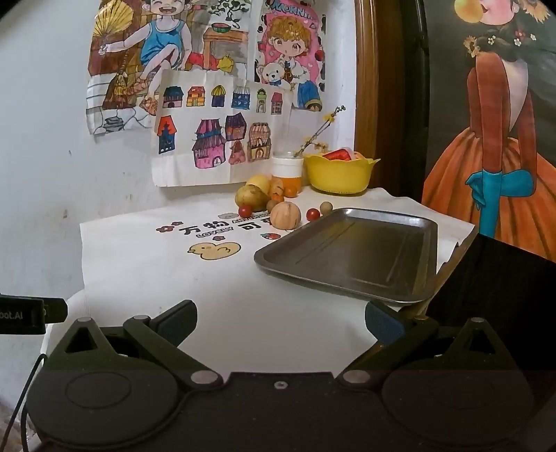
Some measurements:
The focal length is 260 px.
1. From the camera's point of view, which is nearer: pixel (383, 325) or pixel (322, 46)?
pixel (383, 325)
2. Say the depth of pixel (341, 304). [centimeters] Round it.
23
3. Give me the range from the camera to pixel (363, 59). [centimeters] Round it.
64
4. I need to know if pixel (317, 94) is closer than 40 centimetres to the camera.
no
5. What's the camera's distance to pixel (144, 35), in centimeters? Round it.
34
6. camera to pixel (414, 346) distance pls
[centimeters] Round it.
7
